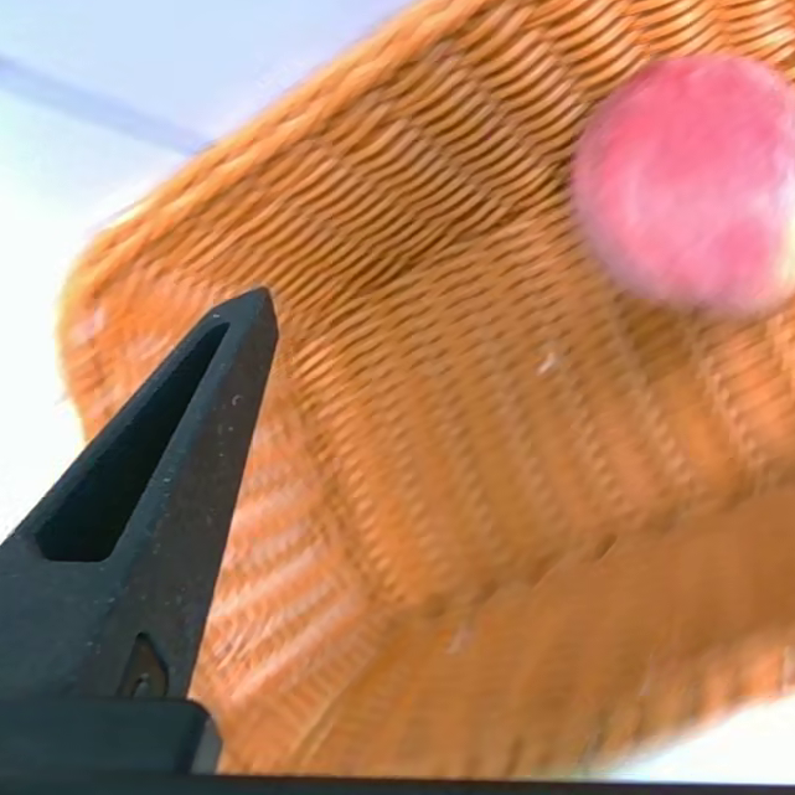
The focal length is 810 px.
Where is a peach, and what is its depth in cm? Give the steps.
Position in the image: (706, 181)
Endpoints: (682, 308), (729, 54)
Size in pixels = sqrt((729 - 682)^2 + (308 - 54)^2) = 258 px
Actual size ≈ 7.0 cm
Depth = focal length * actual size / size in pixels = 810 * 7.0 / 258 = 22.0 cm
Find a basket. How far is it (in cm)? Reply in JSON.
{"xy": [442, 213], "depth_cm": 28.9}
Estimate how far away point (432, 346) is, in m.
0.31
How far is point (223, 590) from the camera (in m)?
0.27
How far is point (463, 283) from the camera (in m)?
0.30
